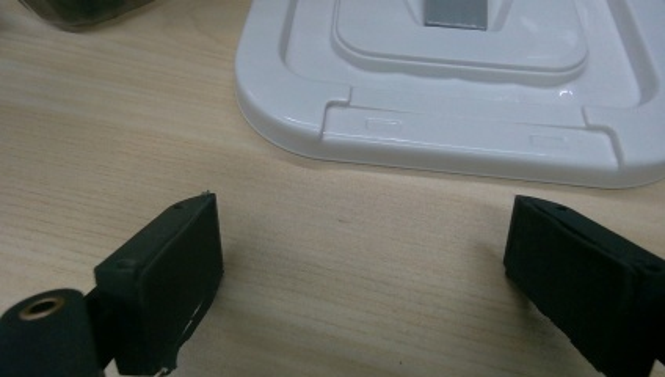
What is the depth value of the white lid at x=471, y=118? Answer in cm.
11 cm.

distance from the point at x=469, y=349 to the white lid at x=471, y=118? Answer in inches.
They're about 3 in apart.

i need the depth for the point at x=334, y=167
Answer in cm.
It's about 12 cm away.

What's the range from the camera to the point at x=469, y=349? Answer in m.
The point at x=469, y=349 sits about 0.09 m away.

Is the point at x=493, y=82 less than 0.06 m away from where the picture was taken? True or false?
false

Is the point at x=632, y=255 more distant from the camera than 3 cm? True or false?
true

